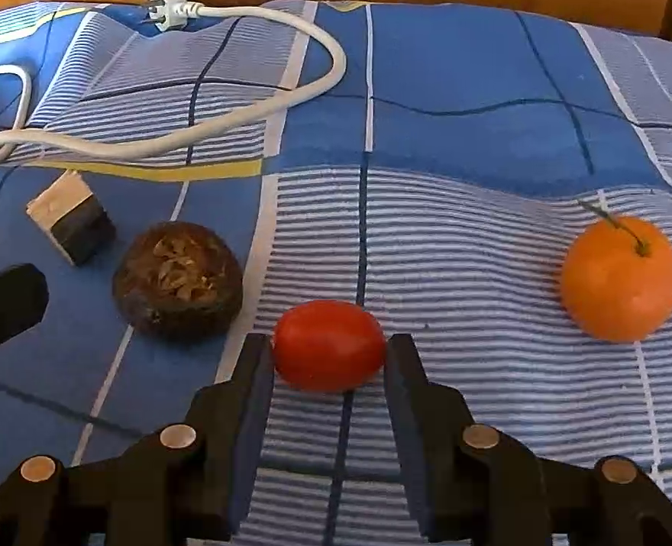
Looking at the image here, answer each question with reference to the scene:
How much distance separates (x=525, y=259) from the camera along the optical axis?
15.1cm

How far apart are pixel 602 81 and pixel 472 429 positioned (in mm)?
209

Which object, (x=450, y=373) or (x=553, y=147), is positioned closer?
(x=450, y=373)

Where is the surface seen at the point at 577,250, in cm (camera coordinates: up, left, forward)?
(0.5, -7.3, 12.9)

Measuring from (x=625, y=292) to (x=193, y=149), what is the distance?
174 mm

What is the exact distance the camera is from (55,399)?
0.134m

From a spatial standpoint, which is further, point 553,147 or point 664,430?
point 553,147

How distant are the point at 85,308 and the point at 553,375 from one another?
159mm

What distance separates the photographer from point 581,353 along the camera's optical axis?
0.131 meters

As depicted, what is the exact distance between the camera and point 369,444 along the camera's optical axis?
0.124 metres

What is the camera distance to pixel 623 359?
12.7 centimetres

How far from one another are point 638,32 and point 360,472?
34.2cm

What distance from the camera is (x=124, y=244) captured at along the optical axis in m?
0.169

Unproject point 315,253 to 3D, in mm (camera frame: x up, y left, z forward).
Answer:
(6, 7, 159)

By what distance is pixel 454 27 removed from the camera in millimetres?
232

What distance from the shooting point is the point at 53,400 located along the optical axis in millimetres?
134

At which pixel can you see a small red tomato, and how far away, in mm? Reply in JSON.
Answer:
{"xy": [331, 344], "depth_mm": 119}

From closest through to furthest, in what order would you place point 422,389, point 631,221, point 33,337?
1. point 422,389
2. point 631,221
3. point 33,337

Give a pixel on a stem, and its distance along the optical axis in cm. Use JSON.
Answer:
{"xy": [643, 246], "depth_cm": 11.6}
